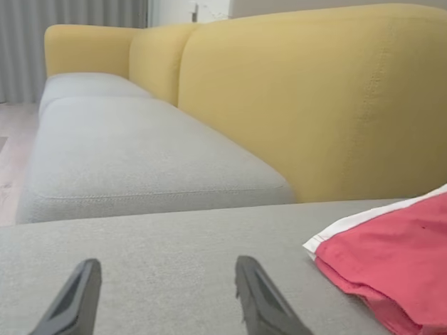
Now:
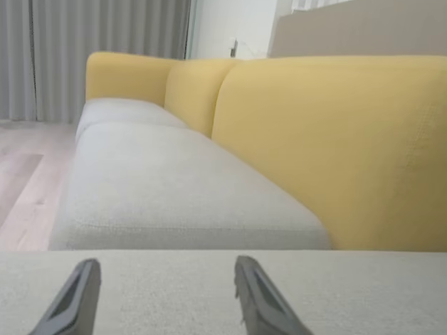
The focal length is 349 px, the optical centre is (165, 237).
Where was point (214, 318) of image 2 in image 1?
[175, 271]
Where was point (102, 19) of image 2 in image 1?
out of view
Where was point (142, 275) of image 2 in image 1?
[104, 239]
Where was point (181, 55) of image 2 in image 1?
[143, 23]
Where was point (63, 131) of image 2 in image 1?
[27, 111]
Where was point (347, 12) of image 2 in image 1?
out of view
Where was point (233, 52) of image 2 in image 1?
[194, 16]
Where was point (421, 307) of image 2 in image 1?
hidden
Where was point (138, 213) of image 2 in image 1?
[102, 183]
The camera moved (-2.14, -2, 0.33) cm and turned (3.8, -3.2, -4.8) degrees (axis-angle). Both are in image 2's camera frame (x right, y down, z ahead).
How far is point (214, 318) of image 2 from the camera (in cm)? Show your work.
In image 1: (175, 271)
Lens distortion: small
Corrected for the turn = (175, 271) rotated by (-3.8, 3.2, 4.8) degrees = (191, 296)
Shift in x = 191 - 214 = -23 px
Pixels from centre = 191 - 165 = 26 px
Depth = (focal length * move right - pixels from centre * move ahead) / shift = (349 * (-2.14) - 26 * 0.33) / (-23) = (-746.86 - 8.58) / (-23) = -755.44 / (-23) = 32.8 cm
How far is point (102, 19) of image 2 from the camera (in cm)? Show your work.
In image 1: out of view, so can't triangulate
Estimated depth ~ 319.8 cm
